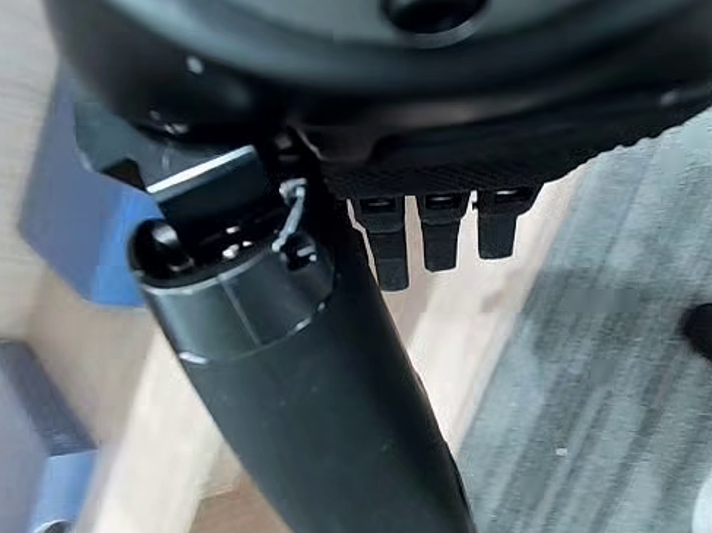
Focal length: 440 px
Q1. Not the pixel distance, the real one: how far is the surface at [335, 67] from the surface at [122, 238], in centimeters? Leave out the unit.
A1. 31.6

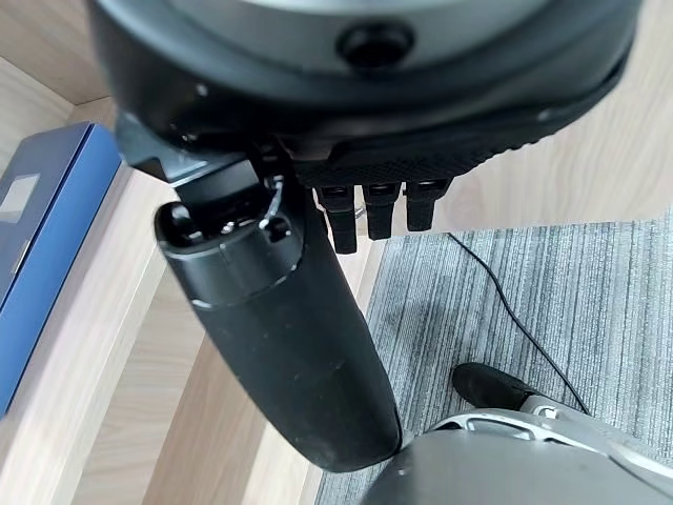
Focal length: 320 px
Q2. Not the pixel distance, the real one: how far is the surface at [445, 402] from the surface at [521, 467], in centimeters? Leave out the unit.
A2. 52.3

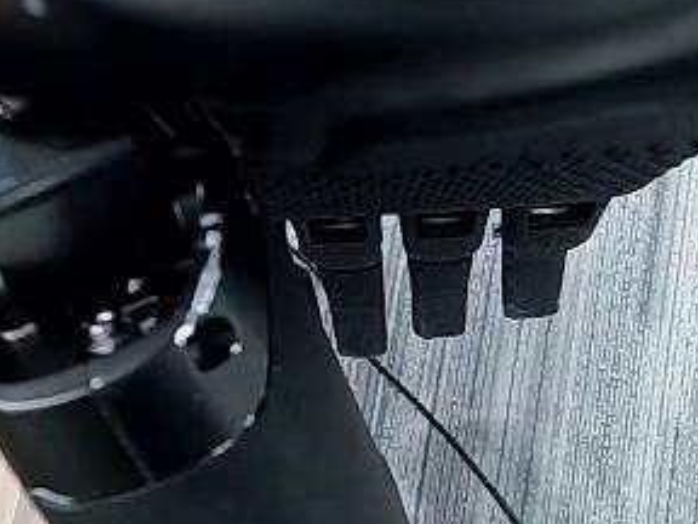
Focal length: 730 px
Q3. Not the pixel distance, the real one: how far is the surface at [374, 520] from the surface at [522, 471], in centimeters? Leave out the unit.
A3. 52.0

